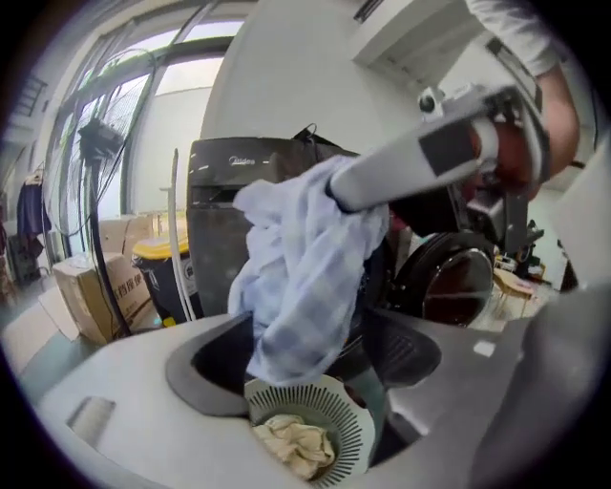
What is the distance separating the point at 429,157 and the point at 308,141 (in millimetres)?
244

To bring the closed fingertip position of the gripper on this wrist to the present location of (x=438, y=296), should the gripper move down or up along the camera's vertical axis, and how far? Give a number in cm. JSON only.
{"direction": "down", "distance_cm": 10.1}

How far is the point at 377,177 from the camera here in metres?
0.071

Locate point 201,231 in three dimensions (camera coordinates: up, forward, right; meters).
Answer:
(0.022, 0.226, -0.192)

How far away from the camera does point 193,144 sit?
190mm

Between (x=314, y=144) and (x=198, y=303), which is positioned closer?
(x=314, y=144)

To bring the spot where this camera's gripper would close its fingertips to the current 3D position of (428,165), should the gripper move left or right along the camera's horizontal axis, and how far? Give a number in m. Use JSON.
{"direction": "right", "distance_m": 0.053}

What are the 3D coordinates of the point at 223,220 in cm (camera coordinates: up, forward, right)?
(4.2, 23.1, -14.9)

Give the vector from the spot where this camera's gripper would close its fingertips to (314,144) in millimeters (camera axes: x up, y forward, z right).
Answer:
(240, 130, 4)

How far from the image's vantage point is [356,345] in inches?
17.23

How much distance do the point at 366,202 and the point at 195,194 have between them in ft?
0.897

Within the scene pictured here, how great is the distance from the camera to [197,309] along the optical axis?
67.9cm

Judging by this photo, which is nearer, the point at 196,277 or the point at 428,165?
the point at 428,165

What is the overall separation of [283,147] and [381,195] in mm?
228

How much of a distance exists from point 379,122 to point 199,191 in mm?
1504

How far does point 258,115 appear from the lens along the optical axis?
2.592 ft

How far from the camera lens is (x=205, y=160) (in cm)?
20.0

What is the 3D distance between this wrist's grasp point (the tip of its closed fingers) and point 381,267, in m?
0.352

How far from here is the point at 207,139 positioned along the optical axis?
0.192 m

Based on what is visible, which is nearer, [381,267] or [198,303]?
[381,267]

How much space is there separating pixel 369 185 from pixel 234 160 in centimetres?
23.9

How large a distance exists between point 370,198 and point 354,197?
1.0 cm

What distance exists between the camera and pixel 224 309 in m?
0.270

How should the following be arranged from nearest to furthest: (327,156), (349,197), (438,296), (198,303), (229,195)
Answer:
(349,197), (229,195), (327,156), (438,296), (198,303)

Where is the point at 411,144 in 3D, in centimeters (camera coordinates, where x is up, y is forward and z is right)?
(5.0, 5.5, 5.2)

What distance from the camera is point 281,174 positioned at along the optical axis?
238mm

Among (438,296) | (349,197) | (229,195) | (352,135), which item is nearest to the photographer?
(349,197)
